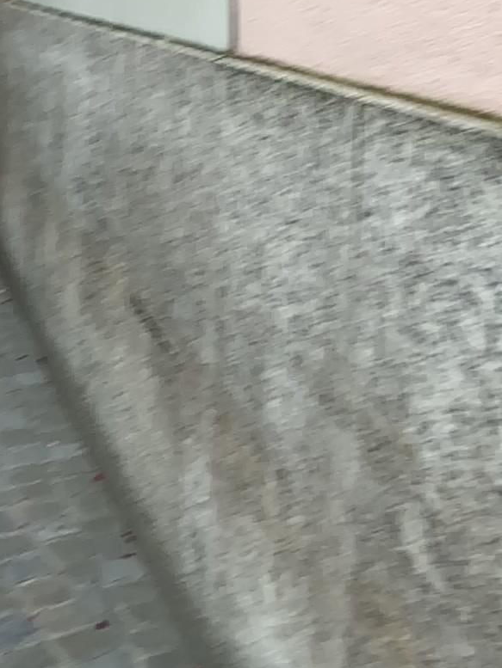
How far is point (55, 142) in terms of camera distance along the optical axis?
11.2 feet

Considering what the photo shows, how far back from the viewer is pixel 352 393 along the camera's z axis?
181 centimetres

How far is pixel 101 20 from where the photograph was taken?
291 cm

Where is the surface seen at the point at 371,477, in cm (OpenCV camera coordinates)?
(15, 18, 177)

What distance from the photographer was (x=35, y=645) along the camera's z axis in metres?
2.72

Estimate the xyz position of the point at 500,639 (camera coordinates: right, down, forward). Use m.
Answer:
(0.26, 0.31, 1.48)

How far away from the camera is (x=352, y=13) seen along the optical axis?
1.76m

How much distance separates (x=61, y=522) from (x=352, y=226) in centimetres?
163

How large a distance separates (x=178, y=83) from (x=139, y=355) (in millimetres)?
599

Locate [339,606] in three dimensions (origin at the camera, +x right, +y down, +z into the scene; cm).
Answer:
(12, 36, 190)

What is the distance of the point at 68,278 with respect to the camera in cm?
333

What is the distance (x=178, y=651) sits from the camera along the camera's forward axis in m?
2.66

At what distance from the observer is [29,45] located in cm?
368

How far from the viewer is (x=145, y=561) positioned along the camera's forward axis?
286 centimetres
